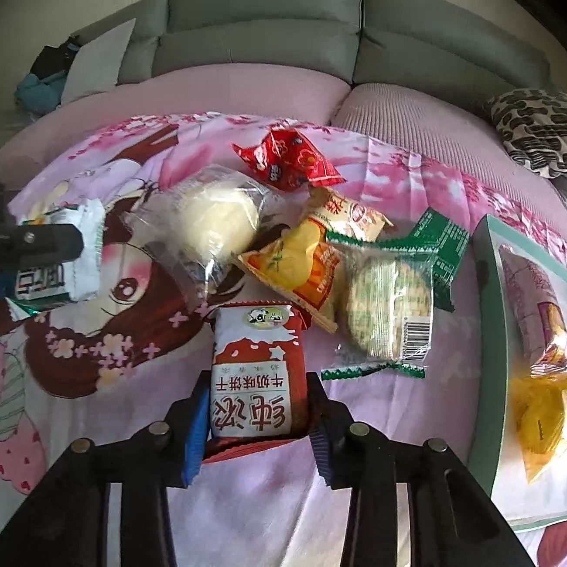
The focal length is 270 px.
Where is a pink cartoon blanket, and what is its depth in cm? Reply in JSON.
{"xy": [65, 392], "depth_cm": 13.1}
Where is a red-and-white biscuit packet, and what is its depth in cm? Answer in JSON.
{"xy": [259, 408], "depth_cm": 9.7}
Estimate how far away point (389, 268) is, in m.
0.119
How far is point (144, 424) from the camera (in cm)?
12.4
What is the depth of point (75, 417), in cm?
12.4
